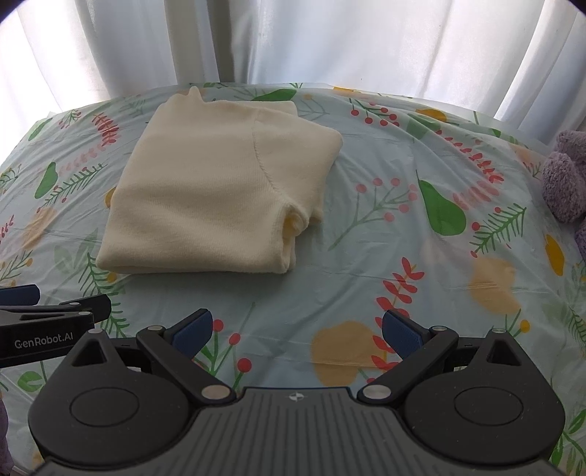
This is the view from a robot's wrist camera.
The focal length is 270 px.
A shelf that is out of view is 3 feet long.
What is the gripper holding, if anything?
Nothing
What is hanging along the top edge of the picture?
It is a white curtain.
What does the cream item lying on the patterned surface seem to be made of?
It seems to be made of soft fabric.
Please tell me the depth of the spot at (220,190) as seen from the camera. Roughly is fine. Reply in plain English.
I'd estimate 233mm.
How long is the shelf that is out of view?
3 feet
